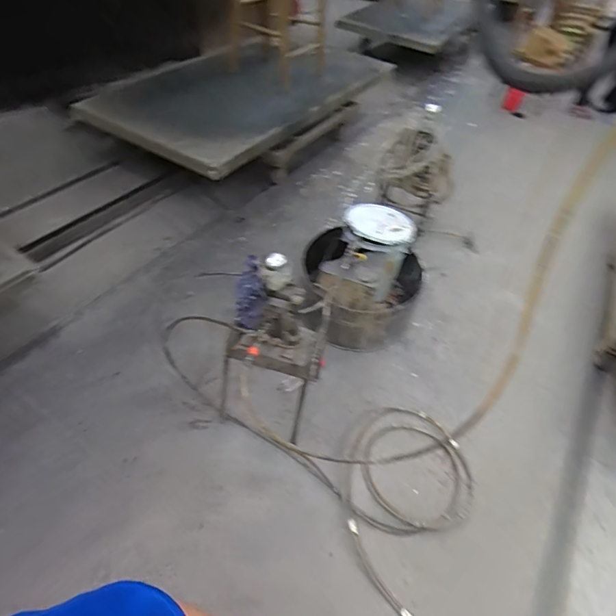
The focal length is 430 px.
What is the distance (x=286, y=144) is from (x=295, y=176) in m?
0.344

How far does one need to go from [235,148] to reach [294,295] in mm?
1310

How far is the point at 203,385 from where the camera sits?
5.397 feet

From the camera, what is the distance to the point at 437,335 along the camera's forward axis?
1.941m

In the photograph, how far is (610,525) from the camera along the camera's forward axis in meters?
1.490

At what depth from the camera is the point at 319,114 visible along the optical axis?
102.22 inches

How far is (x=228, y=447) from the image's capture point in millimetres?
1518

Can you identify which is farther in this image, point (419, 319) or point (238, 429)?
point (419, 319)

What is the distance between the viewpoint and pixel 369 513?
56.29 inches

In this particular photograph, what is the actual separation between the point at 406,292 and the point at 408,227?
0.297 metres

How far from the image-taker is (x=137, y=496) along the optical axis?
1422 millimetres

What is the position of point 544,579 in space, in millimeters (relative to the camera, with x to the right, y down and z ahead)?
(732, 840, 1324)

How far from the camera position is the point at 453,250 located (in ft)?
7.905

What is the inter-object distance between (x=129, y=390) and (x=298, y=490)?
78.4cm

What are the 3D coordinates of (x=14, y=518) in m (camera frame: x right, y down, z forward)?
(-0.932, 0.667, 1.356)

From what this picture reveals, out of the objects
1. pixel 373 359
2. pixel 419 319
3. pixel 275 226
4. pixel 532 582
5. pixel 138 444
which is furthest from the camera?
pixel 275 226

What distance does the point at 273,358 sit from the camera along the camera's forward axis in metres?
1.381

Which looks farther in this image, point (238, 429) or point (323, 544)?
point (238, 429)

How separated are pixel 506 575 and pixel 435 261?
1.537 meters

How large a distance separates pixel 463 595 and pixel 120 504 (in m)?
1.104

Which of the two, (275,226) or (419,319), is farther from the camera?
(275,226)

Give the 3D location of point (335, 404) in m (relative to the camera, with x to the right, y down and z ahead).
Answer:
(0.110, 0.393, 1.734)

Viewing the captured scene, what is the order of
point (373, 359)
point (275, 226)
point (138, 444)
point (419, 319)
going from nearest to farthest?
1. point (138, 444)
2. point (373, 359)
3. point (419, 319)
4. point (275, 226)
